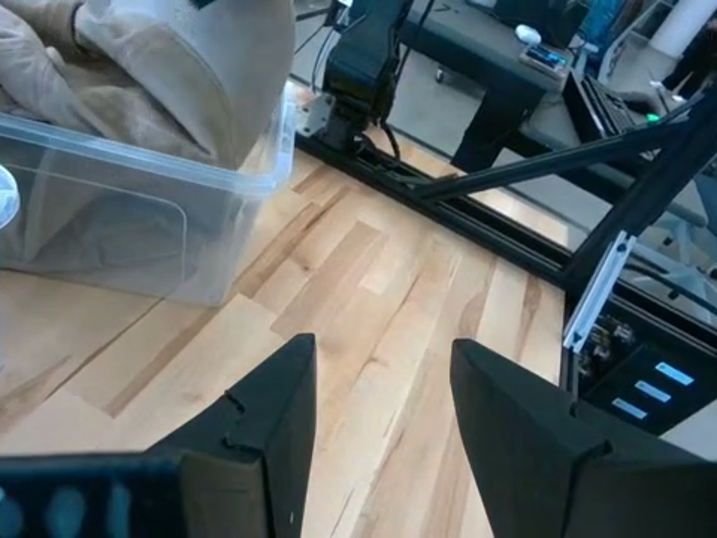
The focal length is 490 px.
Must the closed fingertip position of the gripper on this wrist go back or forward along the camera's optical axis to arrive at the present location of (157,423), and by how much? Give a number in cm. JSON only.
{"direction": "forward", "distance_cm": 23.3}

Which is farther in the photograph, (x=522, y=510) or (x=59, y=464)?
(x=522, y=510)

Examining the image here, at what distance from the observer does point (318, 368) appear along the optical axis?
0.431 m

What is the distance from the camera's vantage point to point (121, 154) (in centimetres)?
30.8

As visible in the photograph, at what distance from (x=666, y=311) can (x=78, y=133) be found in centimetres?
69.5

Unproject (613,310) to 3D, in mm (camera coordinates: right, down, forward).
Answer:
(334, 54, 641)

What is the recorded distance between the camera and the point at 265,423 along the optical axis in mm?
65

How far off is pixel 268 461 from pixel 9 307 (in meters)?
0.398

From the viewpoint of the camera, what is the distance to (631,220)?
56.0cm

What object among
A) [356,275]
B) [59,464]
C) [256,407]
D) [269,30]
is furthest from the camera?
[356,275]

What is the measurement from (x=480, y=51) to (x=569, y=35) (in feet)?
0.908

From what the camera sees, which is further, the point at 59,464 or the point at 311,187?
the point at 311,187

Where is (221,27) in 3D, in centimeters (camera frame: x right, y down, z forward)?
(-9.5, -16.7, 33.3)

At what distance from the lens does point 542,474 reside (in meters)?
0.069

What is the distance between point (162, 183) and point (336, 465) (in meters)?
0.247

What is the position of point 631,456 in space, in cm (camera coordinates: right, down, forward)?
(3.4, 2.3, 6.0)

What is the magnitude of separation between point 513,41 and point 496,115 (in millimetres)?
166

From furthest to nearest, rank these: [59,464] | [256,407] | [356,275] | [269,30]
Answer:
[356,275]
[269,30]
[256,407]
[59,464]

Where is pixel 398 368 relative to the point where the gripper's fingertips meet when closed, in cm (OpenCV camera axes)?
(3.0, 7.5, 35.5)

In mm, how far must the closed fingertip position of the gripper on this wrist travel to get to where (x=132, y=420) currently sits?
297

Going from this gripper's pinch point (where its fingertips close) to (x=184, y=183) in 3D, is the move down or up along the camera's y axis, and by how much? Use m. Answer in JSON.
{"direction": "up", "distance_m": 0.081}

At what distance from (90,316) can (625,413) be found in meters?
0.722

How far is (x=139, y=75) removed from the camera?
13.11 inches

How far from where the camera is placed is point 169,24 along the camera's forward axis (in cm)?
33.0

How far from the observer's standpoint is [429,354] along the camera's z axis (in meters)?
0.493

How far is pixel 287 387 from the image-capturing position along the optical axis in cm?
7.7

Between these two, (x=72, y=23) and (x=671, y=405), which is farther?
(x=671, y=405)
